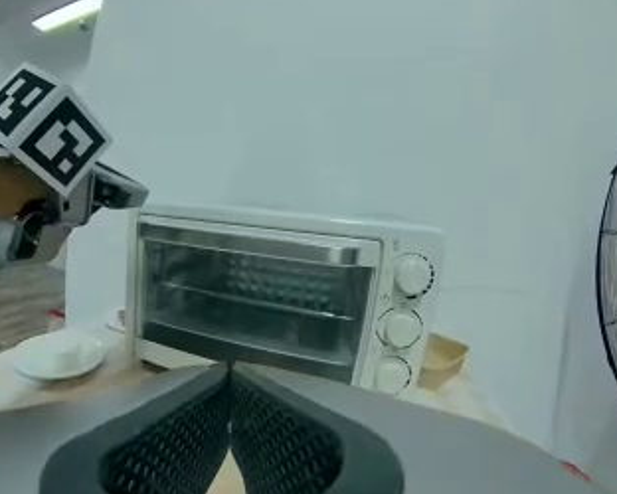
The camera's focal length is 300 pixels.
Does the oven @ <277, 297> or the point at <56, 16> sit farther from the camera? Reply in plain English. That's the point at <56, 16>.
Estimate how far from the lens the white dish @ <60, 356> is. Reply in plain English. I'd say 359 mm.
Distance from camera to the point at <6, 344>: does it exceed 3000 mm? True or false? false
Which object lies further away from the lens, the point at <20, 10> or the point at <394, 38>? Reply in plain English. Probably the point at <20, 10>.
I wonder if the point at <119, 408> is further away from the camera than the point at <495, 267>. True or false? false
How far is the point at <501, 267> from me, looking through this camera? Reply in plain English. Depth: 690 mm.
